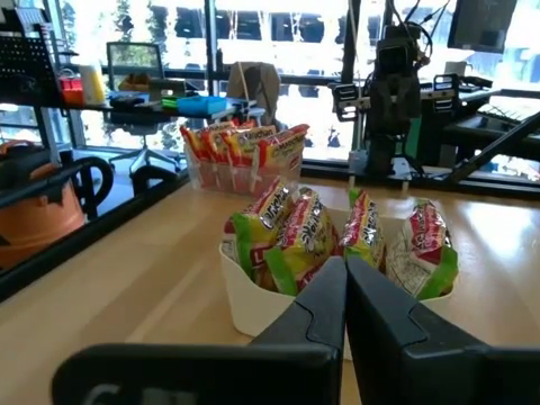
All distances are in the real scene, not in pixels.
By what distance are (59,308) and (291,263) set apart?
9.38 inches

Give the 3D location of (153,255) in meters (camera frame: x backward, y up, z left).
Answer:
(-0.462, -0.066, 0.141)

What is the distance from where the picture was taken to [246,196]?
64.5cm

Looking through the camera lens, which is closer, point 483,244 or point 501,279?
point 501,279

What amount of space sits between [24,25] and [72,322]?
7.346ft

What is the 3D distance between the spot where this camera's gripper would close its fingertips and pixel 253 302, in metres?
0.218

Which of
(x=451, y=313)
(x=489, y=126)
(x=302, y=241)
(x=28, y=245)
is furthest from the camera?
(x=28, y=245)

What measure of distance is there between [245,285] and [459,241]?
358 millimetres

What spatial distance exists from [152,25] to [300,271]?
11.480 feet

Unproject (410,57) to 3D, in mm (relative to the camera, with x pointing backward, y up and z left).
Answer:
(-525, 216, -209)

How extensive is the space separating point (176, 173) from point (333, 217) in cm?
39.1

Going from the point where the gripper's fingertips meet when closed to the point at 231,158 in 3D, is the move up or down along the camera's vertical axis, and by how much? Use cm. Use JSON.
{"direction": "up", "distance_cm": 9.6}

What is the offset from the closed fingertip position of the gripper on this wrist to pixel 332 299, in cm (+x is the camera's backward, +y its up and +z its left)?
(3.3, 0.0, 0.9)

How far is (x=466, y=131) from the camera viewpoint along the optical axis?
39.82 inches

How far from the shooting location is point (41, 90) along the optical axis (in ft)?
7.113

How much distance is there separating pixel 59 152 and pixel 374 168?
2.345m

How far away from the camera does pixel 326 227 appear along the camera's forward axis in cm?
35.9

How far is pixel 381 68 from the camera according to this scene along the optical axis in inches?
21.20

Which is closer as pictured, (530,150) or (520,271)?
(520,271)

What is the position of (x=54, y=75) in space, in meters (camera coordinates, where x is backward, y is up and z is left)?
(-2.124, 0.695, 1.176)

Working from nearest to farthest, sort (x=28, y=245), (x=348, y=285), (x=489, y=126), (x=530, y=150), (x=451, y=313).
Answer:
(x=348, y=285), (x=451, y=313), (x=530, y=150), (x=489, y=126), (x=28, y=245)

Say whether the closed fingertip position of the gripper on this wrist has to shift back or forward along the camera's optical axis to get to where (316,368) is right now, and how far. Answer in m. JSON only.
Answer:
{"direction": "back", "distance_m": 0.073}

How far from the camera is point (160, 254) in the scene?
1.526 ft

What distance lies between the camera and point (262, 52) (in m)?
3.120

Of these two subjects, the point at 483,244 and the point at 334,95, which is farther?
the point at 334,95

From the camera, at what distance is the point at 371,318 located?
0.233ft

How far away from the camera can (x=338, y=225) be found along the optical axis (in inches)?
15.14
